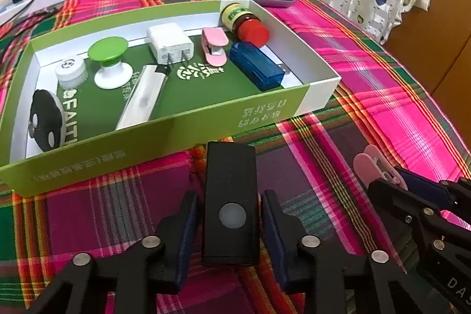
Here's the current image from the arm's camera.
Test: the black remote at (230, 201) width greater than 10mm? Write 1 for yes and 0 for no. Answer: 1
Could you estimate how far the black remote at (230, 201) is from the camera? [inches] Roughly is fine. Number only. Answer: 4
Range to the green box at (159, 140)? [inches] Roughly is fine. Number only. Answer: 5
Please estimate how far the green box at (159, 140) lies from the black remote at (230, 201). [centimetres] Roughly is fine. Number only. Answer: 5
